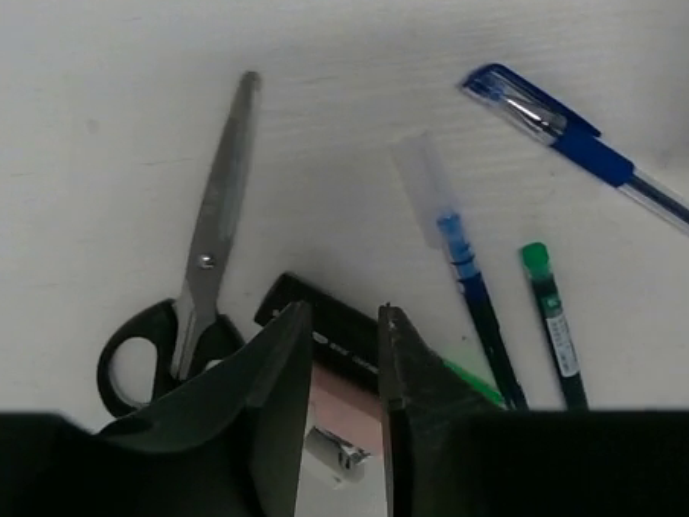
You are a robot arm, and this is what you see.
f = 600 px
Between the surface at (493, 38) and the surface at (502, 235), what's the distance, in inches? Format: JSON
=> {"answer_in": 2.8}
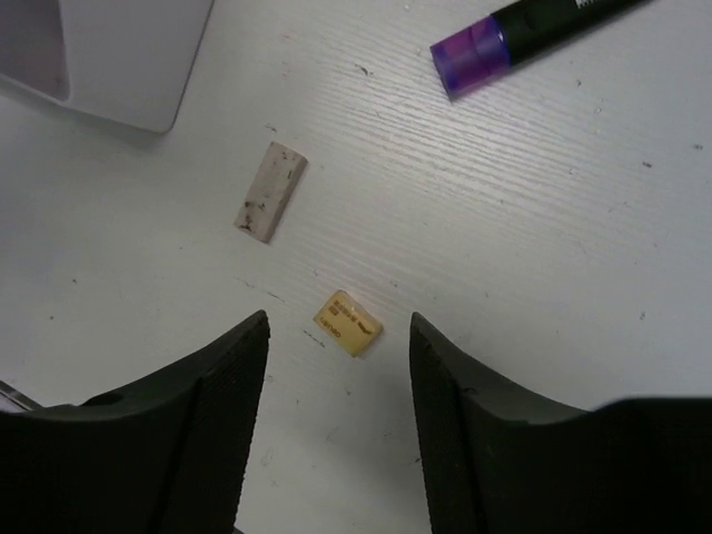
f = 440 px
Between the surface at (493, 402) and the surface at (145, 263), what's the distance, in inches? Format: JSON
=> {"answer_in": 10.5}
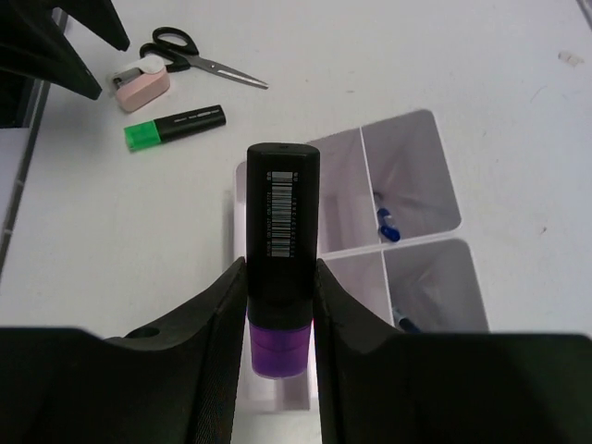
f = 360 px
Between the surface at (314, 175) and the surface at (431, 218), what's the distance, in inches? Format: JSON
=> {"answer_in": 6.3}
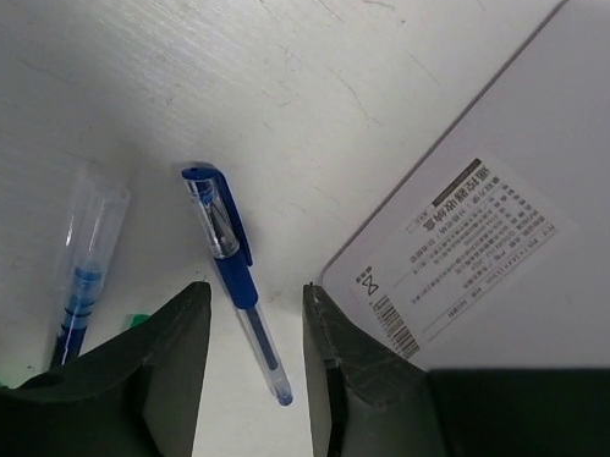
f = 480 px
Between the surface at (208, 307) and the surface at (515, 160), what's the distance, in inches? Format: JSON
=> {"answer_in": 4.3}
